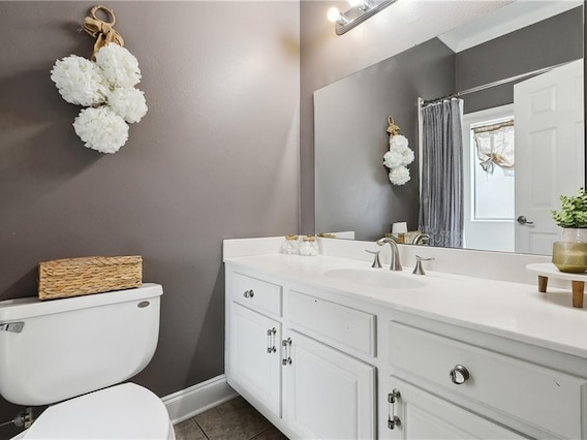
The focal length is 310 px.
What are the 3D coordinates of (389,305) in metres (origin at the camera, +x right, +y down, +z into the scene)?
(0.28, 0.25, 0.89)

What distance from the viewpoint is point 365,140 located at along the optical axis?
5.51 feet

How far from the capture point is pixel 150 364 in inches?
59.0

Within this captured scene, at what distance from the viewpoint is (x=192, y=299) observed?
64.0 inches

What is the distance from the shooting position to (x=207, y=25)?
1675 millimetres

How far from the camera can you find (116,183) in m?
1.40

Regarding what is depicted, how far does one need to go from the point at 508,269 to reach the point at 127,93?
1634 mm

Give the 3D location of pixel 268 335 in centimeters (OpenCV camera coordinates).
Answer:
(-11, 51, 137)

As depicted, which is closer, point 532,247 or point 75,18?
point 532,247

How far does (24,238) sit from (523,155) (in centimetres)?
191

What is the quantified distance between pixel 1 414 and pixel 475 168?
2.07m

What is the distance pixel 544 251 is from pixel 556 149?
353 mm

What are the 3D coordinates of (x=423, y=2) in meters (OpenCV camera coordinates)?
(0.60, -1.00, 1.41)

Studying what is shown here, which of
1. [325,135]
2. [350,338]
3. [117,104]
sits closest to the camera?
[350,338]

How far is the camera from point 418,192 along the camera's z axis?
1.45 meters

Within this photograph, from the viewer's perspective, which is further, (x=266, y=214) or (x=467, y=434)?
(x=266, y=214)

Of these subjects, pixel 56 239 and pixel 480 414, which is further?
pixel 56 239

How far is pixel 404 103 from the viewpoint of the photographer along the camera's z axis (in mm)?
1485

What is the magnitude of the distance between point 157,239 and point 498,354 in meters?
1.42

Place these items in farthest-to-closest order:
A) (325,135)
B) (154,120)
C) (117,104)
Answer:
1. (325,135)
2. (154,120)
3. (117,104)

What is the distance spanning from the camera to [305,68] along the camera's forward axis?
80.0 inches

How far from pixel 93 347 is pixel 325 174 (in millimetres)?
1420

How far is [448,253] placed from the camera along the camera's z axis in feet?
4.26
